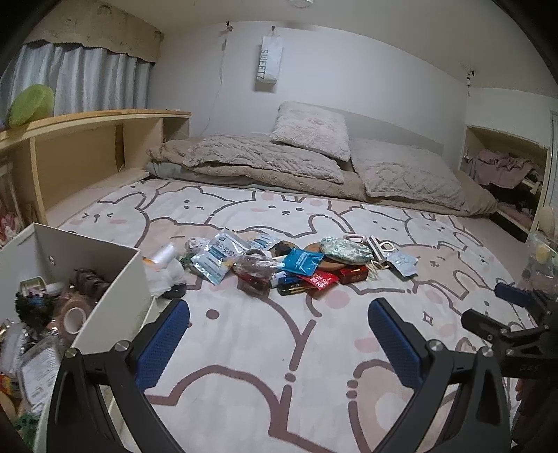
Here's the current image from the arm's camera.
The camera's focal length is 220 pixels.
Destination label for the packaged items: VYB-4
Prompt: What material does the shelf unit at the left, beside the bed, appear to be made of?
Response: Light-coloured wood

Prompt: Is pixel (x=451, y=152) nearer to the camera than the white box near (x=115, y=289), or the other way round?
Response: the white box near (x=115, y=289)

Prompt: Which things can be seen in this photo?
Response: A bed with pillows and a patterned sheet, a pile of small packaged items, an open box of assorted objects, wooden shelving, a curtain and black robotic grippers.

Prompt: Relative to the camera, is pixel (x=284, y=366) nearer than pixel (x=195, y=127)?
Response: yes

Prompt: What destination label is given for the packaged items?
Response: The packaged items are labelled to go to VYB-4.

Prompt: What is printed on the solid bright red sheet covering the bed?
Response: The sheet isn't red; it's whitish with a dark branch pattern.

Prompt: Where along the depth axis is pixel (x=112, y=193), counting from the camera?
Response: 55.0cm

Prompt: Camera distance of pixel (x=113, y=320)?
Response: 13.9cm

